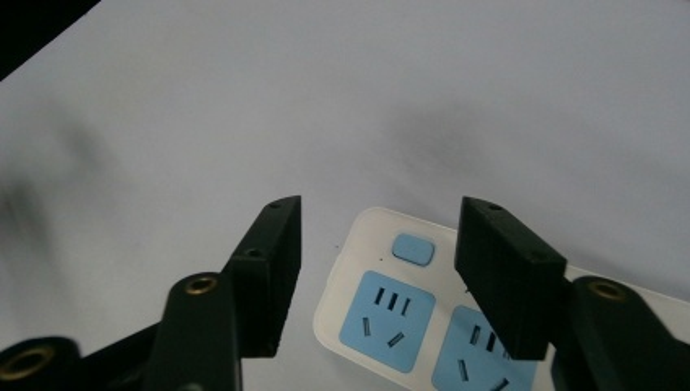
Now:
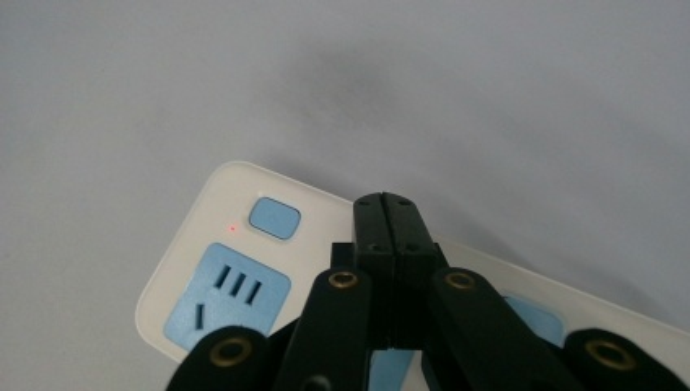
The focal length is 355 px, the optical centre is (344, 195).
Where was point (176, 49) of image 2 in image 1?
[291, 117]
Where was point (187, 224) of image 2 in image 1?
[343, 257]
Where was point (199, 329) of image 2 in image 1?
[367, 336]
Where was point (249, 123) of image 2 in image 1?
[363, 174]
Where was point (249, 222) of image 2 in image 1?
[393, 253]
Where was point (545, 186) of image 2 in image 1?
[621, 214]
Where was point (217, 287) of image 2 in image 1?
[376, 304]
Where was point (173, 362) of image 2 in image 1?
[327, 367]
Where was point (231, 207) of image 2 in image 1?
[377, 243]
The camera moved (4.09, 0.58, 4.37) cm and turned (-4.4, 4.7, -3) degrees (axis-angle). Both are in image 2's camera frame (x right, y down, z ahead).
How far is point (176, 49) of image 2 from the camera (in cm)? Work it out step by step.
In image 1: (291, 117)
Lens distortion: small
With the camera's turn undone = (291, 117) rotated by (4.4, -4.7, 3) degrees = (264, 83)
Parallax in x = 264 - 176 = 88 px
Pixels from centre = 264 - 344 = -80 px
Depth = (focal length · move right - pixels from centre · move ahead) / parallax = (355 · 4.09 - (-80) · 4.37) / 88 = (1451.95 - (-349.6)) / 88 = 1801.55 / 88 = 20.5 cm
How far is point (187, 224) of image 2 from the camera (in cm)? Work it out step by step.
In image 1: (343, 257)
Lens distortion: small
With the camera's turn undone = (343, 257) rotated by (4.4, -4.7, 3) degrees = (311, 229)
Parallax in x = 311 - 187 = 124 px
Pixels from centre = 311 - 344 = -33 px
Depth = (focal length · move right - pixels from centre · move ahead) / parallax = (355 · 4.09 - (-33) · 4.37) / 124 = (1451.95 - (-144.21)) / 124 = 1596.16 / 124 = 12.9 cm
